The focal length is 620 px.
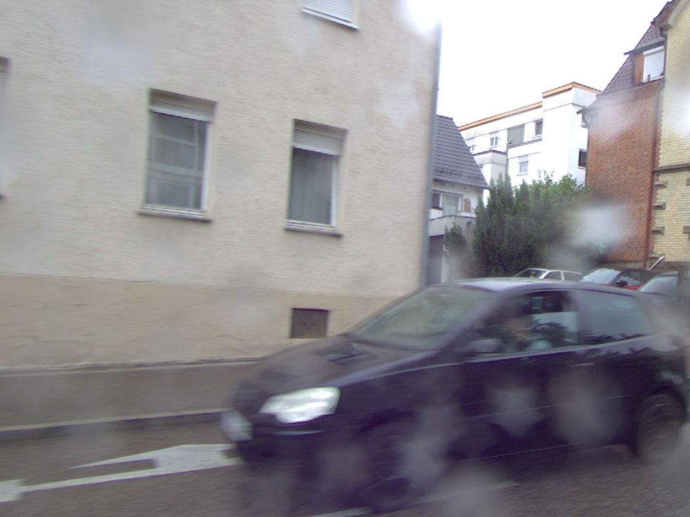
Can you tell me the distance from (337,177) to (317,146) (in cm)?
53

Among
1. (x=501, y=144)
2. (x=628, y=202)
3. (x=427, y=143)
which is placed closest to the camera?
(x=427, y=143)

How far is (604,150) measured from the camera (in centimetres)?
2191

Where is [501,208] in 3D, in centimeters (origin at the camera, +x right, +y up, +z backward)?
(533, 165, -2082)

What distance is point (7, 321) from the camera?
7682 millimetres

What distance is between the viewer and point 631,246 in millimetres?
20459

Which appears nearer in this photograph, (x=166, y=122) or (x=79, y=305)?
(x=79, y=305)

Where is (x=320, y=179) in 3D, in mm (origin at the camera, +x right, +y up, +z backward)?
(-347, 1177, -9831)

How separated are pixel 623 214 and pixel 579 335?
17790 millimetres

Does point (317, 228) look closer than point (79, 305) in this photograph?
No

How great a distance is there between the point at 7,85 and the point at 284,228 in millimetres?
3550

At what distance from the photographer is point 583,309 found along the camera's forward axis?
236 inches

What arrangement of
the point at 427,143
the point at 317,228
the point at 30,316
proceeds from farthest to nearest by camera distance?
the point at 427,143, the point at 317,228, the point at 30,316

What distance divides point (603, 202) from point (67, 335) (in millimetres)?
19069

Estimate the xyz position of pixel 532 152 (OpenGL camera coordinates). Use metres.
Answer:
(13.05, 7.09, -42.30)

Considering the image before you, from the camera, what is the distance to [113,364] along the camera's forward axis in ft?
26.5

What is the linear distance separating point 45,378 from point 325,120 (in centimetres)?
487

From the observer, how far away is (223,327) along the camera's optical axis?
870cm

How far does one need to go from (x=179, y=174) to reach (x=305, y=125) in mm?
1877

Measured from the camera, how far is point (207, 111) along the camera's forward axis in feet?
28.7

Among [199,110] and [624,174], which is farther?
[624,174]

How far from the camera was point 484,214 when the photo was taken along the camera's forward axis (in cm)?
2101

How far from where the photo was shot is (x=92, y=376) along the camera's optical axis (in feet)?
26.2
